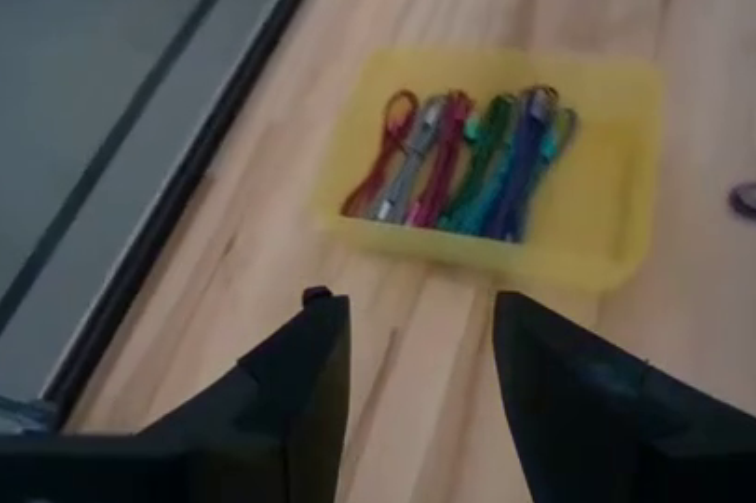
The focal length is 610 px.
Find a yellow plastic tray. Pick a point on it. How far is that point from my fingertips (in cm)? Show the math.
Where the fingertips would meet: pixel (431, 324), depth ≈ 11.0 cm
Yellow plastic tray: pixel (583, 250), depth ≈ 48.9 cm
Ahead = object depth - fingertip depth = 48.9 - 11.0 = 37.9 cm
Right of the fingertips ≈ 15.9 cm
Down from the fingertips ≈ 0.7 cm
Total distance = √(ahead² + right² + down²) = √(37.9² + 15.9² + 0.7²) = 41.1 cm
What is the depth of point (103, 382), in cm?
51.8
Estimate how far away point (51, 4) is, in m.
2.465
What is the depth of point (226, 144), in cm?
62.9
